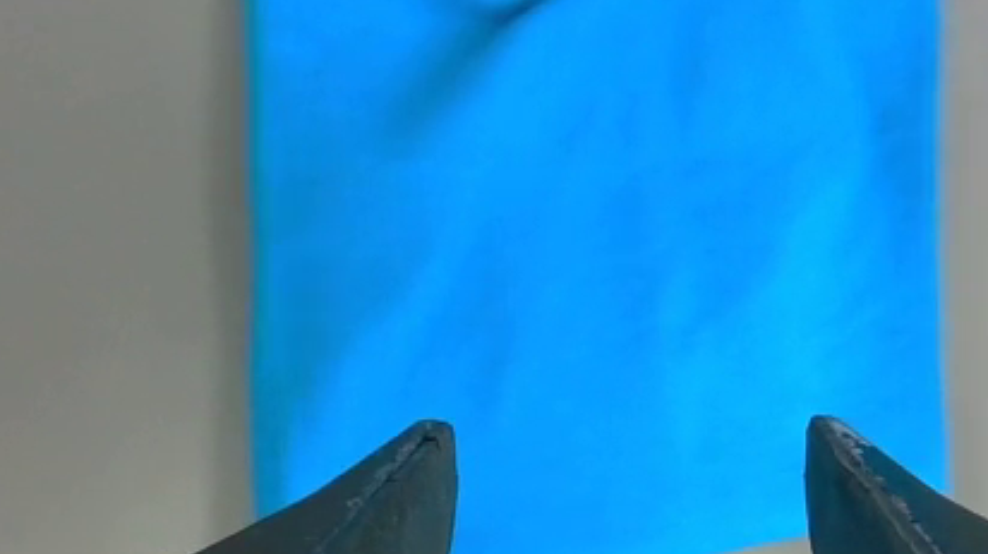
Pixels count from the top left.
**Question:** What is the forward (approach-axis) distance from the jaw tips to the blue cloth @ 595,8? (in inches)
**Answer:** 5.3 in

